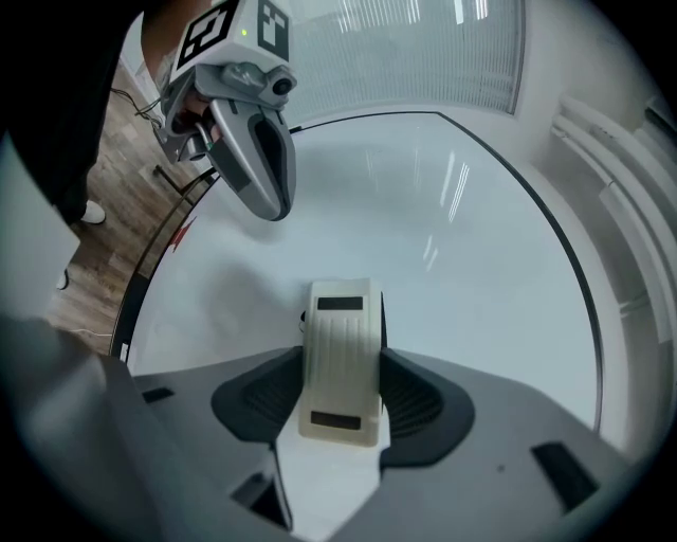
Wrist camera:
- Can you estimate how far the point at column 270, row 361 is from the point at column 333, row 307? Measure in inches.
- 1.9 in
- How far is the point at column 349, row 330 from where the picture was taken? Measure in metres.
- 0.095 m
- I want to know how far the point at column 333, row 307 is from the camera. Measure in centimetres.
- 10.0 cm
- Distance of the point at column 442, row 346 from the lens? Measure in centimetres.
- 10.8 cm
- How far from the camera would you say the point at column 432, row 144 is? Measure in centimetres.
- 27.0 cm
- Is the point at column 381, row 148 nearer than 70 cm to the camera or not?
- yes
